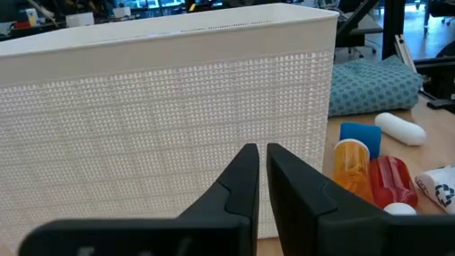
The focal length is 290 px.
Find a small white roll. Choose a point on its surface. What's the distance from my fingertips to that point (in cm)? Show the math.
Where the fingertips would meet: pixel (259, 152), depth: about 11.0 cm
Small white roll: pixel (404, 130), depth: about 43.6 cm
Forward = object depth - fingertip depth = 43.6 - 11.0 = 32.6 cm
Right of the fingertips: about 25.0 cm
Down from the fingertips: about 2.5 cm
Straight-line distance = sqrt(forward^2 + right^2 + down^2) = sqrt(32.6^2 + 25.0^2 + 2.5^2) = 41.2 cm
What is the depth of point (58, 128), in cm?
24.0
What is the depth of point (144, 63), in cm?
21.8
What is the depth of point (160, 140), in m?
0.25
